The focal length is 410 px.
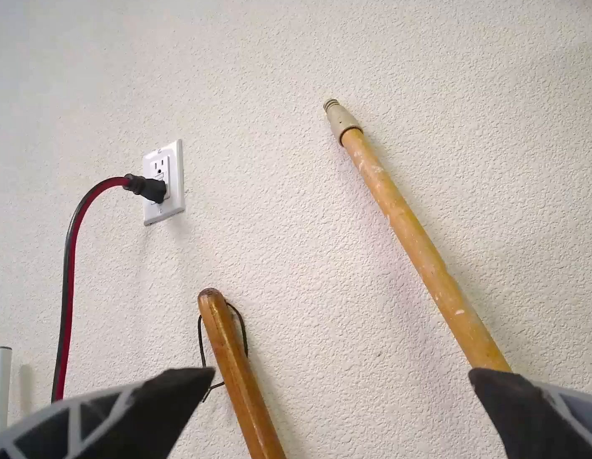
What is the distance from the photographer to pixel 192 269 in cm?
51.5

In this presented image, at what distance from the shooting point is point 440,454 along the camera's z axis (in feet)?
1.092

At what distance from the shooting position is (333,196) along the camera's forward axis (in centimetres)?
46.2

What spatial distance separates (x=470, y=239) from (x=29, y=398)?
0.661 metres

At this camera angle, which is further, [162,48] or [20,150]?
[20,150]

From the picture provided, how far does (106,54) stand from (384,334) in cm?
70.7

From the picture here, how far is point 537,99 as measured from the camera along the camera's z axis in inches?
15.69

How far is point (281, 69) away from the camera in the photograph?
55.5 cm

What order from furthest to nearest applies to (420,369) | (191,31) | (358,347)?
(191,31), (358,347), (420,369)

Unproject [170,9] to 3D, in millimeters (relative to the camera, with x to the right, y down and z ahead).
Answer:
(-221, -382, 705)

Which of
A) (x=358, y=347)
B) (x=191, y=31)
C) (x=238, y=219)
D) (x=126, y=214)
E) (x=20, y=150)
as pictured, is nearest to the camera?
(x=358, y=347)

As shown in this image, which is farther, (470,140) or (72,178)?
(72,178)

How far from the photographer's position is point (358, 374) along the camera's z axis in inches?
15.29

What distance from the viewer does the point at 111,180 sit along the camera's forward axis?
497mm

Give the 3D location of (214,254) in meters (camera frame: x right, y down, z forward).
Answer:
(-0.101, 0.030, 0.507)

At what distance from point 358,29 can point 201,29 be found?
0.888 feet

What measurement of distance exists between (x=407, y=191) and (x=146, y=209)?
0.357 m

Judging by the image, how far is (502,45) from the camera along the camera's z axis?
43.4 centimetres

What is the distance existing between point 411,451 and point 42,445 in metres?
0.356

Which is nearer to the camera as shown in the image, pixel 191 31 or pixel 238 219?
pixel 238 219

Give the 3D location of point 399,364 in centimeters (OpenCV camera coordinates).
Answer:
(9.9, 13.0, 37.4)

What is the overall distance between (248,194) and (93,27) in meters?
0.580

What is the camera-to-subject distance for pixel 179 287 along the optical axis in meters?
0.516
